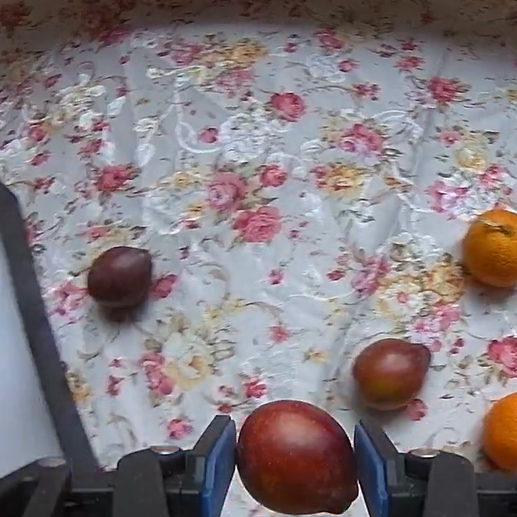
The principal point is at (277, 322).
What are the camera-frame x, y, z coordinates of the reddish-brown plum, in millimetres? The axes are x forward, y left, z up. -> 247, -43, -35
